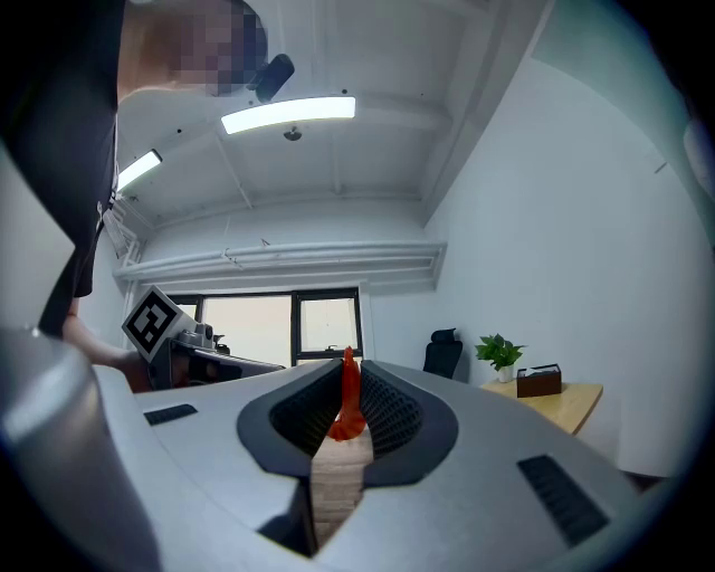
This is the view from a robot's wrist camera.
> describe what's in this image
A fisheye view from a gripper holding a small orange-red object between its dark textured fingers, in a white room with windows, ceiling lights, a person at the left, and a wooden table with a plant at the right.
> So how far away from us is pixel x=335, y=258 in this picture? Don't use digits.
Seven feet
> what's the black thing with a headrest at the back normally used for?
It's a chair, used for sitting on.
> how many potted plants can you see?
There is one potted plant.
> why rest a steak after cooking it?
so it keeps more of its juices
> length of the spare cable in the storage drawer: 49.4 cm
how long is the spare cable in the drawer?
49.4 cm
